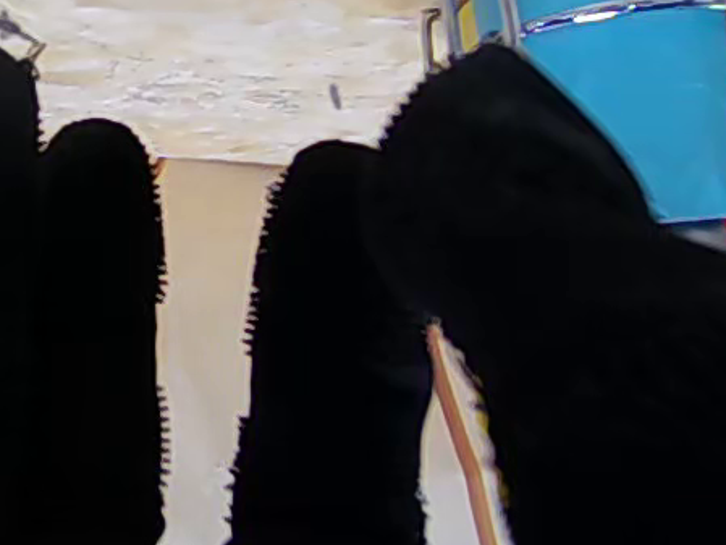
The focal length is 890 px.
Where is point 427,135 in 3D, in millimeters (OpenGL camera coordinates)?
(5, 12, -82)

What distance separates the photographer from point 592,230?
0.074 metres

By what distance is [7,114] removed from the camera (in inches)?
3.63

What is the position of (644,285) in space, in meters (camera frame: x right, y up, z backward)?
(0.018, -0.001, -0.070)

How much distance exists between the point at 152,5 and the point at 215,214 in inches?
8.56

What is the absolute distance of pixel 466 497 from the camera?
1.736 feet

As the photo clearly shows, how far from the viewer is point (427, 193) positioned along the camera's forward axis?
0.261 ft

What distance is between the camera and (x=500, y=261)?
7.5cm

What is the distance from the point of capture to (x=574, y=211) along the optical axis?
7.5 cm

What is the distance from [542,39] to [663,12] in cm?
2.1

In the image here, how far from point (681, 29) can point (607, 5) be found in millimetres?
14

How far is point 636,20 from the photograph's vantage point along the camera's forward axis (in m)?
0.186

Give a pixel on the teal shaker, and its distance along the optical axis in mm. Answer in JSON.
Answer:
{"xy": [607, 38], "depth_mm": 185}

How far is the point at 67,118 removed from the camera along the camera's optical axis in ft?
1.150

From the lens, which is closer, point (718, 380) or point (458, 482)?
point (718, 380)

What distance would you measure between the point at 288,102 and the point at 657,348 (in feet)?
1.021
